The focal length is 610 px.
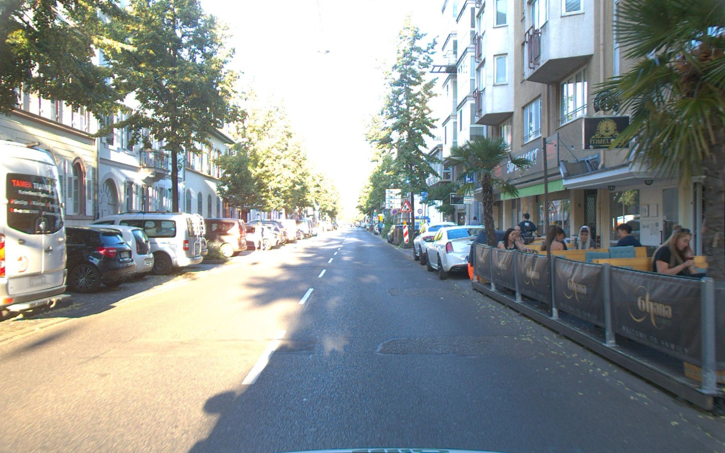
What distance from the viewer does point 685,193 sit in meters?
14.3

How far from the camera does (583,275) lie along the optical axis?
7579 mm

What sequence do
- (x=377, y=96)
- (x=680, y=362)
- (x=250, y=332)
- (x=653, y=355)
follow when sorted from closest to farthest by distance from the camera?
(x=680, y=362) < (x=653, y=355) < (x=250, y=332) < (x=377, y=96)

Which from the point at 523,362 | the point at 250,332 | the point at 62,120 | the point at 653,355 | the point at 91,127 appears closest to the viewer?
the point at 653,355

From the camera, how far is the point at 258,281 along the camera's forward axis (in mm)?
16720

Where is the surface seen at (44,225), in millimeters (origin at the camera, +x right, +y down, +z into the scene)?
(-4729, 39, 8909)

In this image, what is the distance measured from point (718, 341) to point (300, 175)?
47924 millimetres

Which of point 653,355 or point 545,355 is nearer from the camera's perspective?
point 653,355

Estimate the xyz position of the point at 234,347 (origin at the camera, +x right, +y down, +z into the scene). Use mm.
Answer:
(-1697, 1511, 7722)

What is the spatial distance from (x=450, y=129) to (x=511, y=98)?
13.3m

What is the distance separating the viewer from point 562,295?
864cm

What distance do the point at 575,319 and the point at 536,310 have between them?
1.06 meters

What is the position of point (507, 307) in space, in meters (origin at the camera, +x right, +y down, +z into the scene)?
(2.59, 1.50, 11.33)

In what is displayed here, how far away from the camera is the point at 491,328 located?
9.14 metres

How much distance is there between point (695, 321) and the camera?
5267 millimetres

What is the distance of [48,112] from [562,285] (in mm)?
22102

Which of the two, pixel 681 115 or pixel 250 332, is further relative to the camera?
pixel 250 332

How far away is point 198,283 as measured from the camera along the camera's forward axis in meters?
16.6

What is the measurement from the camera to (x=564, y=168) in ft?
62.0

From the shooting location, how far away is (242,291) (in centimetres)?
1423

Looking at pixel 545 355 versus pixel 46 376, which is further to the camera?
pixel 545 355

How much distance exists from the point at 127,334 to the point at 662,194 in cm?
1309

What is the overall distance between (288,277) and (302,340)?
9.93 m
